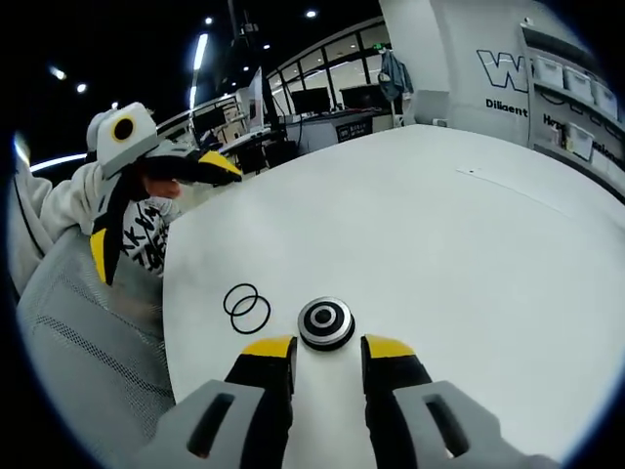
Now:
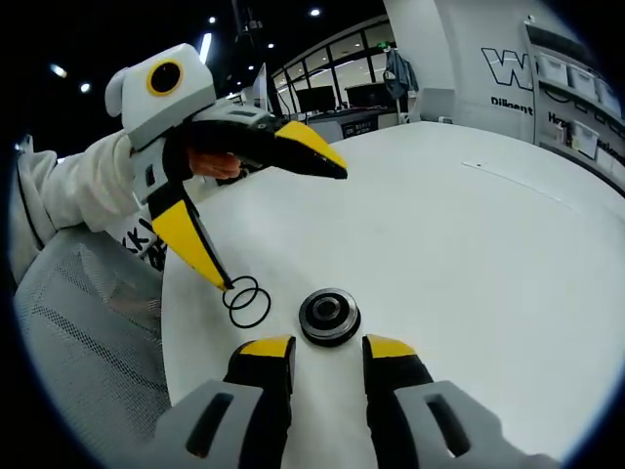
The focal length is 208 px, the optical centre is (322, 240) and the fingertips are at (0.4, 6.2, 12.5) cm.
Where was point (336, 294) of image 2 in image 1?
[332, 303]
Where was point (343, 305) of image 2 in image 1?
[338, 313]
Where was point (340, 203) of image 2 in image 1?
[334, 209]
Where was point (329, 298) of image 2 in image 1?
[325, 306]
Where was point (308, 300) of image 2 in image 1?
[305, 308]
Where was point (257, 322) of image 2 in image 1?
[257, 329]
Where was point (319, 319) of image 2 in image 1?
[317, 326]
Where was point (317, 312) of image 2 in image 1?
[315, 319]
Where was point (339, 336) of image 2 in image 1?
[336, 341]
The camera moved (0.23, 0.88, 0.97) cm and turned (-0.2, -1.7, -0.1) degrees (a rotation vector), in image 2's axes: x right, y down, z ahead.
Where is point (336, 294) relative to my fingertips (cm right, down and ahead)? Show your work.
In image 1: (332, 303)
Lens distortion: small
Corrected for the turn = (332, 303) rotated by (0.2, 1.7, 0.1) degrees = (338, 302)
Parallax in y = 302 − 294 = 8 px, too small to triangulate
Estimated depth ≈ 14.6 cm
Right of the camera = (x − centre x) × depth / focal length = (336 − 322) × 14.6 / 208 = 1.0 cm
Down from the camera = (y − centre y) × depth / focal length = (294 − 240) × 14.6 / 208 = 3.8 cm
From the fingertips = (right, down, depth) − fingertips = (1.0, 3.8, 14.6) − (0.4, 6.2, 12.5) = (0.6, -2.4, 2.1) cm
Between the fingers? no
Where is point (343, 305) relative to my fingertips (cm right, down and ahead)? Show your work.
In image 1: (338, 313)
Lens distortion: small
Corrected for the turn = (338, 313) rotated by (0.2, 1.7, 0.1) degrees = (344, 312)
Parallax in y = 312 − 305 = 7 px, too small to triangulate
Estimated depth ≈ 13.7 cm
Right of the camera = (x − centre x) × depth / focal length = (343 − 322) × 13.7 / 208 = 1.4 cm
Down from the camera = (y − centre y) × depth / focal length = (305 − 240) × 13.7 / 208 = 4.3 cm
From the fingertips = (right, down, depth) − fingertips = (1.4, 4.3, 13.7) − (0.4, 6.2, 12.5) = (1.0, -1.9, 1.2) cm
Between the fingers? maybe
